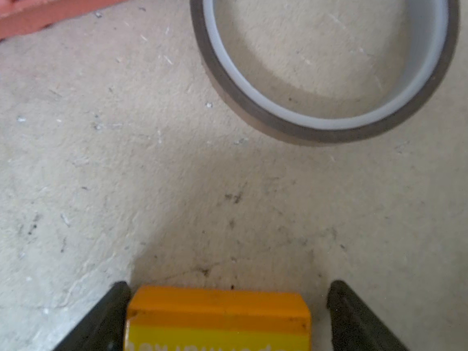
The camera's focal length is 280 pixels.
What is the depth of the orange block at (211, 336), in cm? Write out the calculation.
Actual span ≈ 5.2 cm
Edges: (125, 336), (310, 336)
Span in pixels = 310 - 125 = 185 px
Distance from the camera = focal length · actual span / span in pixels = 280 · 5.2 / 185 = 7.9 cm
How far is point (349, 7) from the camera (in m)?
0.108
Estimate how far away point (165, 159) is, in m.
0.103
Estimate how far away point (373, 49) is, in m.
0.107
